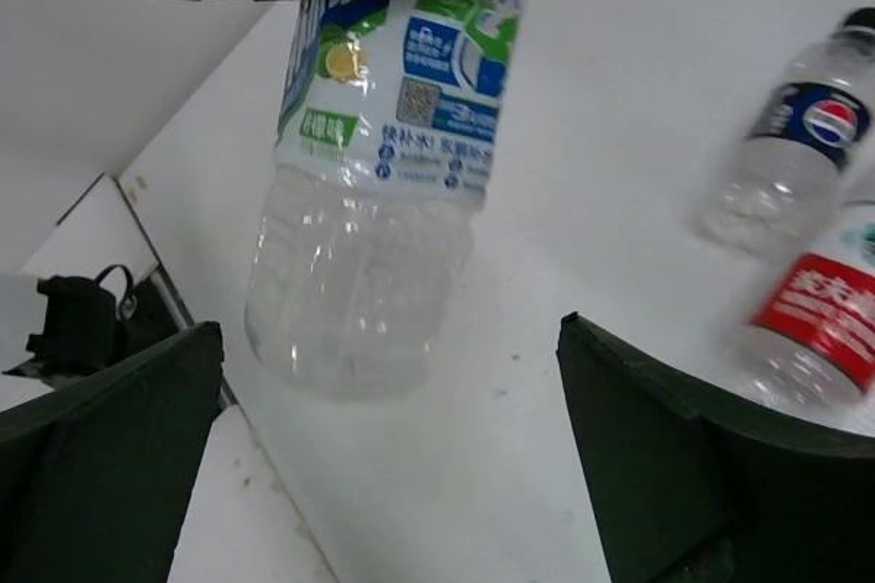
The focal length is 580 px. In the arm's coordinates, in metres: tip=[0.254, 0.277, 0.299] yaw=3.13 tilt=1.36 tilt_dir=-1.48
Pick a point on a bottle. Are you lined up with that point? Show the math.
Bottle: at (396, 78)
Where the gripper would land if lowered straight down: (586, 458)
Offset right in the picture: about 0.013 m (as if seen from straight overhead; perspective puts the point's pixel left of the landing spot)
Offset up in the picture: about 0.063 m
Picture right, in the arm's axes = (cos(yaw), sin(yaw)) = (cos(3.13), sin(3.13)) = (-1.000, 0.012)
Picture up, in the arm's axes = (-sin(yaw), cos(yaw)) = (-0.012, -1.000)
Move = offset right * picture right + offset up * picture up = 0.013 * (-1.000, 0.012) + 0.063 * (-0.012, -1.000) = (-0.014, -0.063) m
Target = tip + move = (0.254, 0.277) + (-0.014, -0.063) = (0.240, 0.214) m
Length of the move = sqrt((-0.014)^2 + (-0.063)^2) = 0.065 m
Lined up (within 0.02 m)? 0.065 >= 0.02, so no
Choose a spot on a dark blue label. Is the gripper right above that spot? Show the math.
Dark blue label: at (821, 117)
Where the gripper would land if lowered straight down: (586, 458)
Offset right in the picture: about 0.168 m
Offset up in the picture: about 0.165 m
Picture right, in the arm's axes = (cos(yaw), sin(yaw)) = (cos(3.13), sin(3.13)) = (-1.000, 0.012)
Picture up, in the arm's axes = (-sin(yaw), cos(yaw)) = (-0.012, -1.000)
Move = offset right * picture right + offset up * picture up = 0.168 * (-1.000, 0.012) + 0.165 * (-0.012, -1.000) = (-0.170, -0.163) m
Target = tip + move = (0.254, 0.277) + (-0.170, -0.163) = (0.084, 0.114) m
Length of the move = sqrt((-0.170)^2 + (-0.163)^2) = 0.236 m
Lined up (within 0.02 m)? 0.236 >= 0.02, so no
